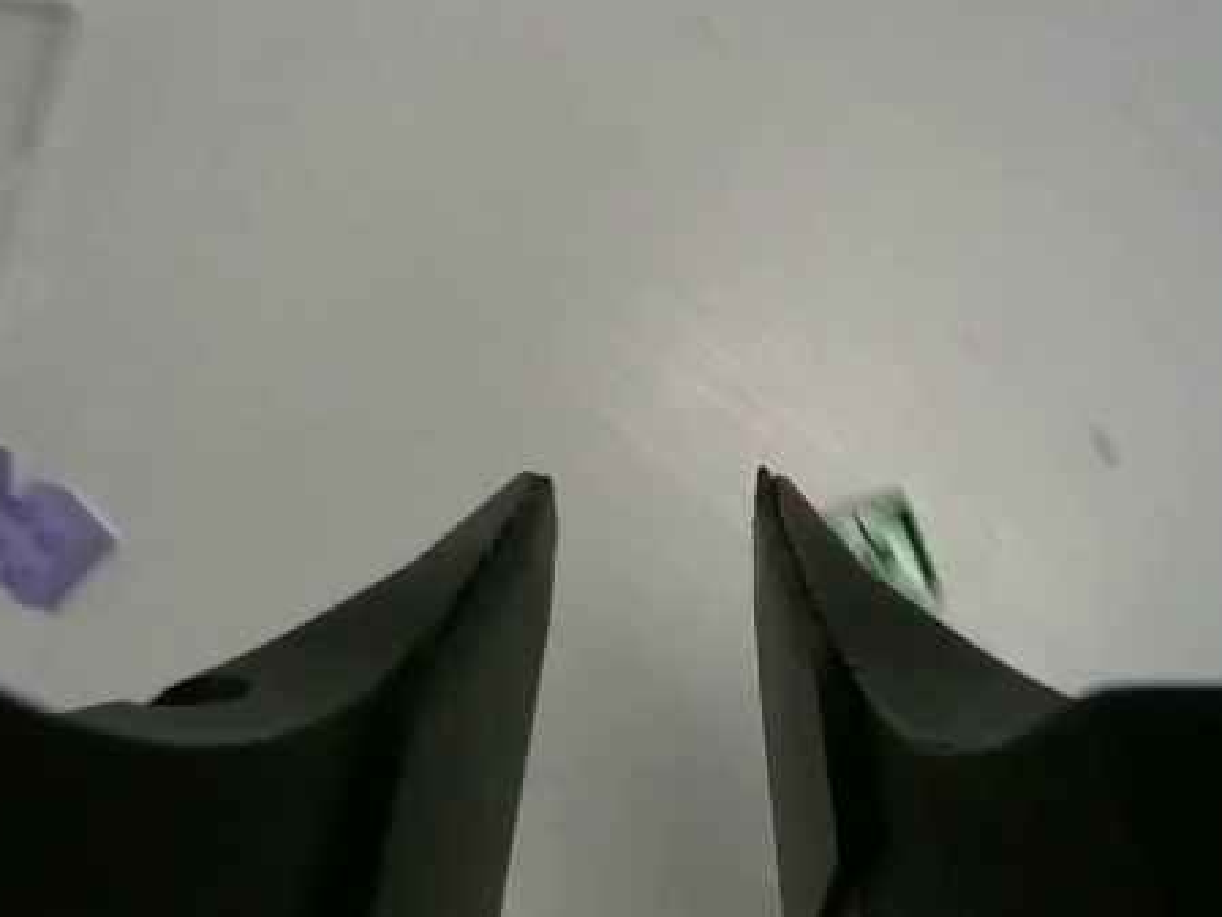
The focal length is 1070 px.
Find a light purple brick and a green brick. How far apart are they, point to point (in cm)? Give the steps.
Light purple brick: pixel (39, 542), depth ~ 38.2 cm
Green brick: pixel (874, 526), depth ~ 35.6 cm
Offset in the image plane ~ 29.7 cm
Depth offset = 38.2 - 35.6 = 2.6 cm
Straight-line distance = sqrt(offset in the image plane**2 + depth offset**2) = sqrt(29.7**2 + 2.6**2) = 29.8 cm
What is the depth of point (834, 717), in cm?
7.8
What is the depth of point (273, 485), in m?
0.391
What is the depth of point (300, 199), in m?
0.418
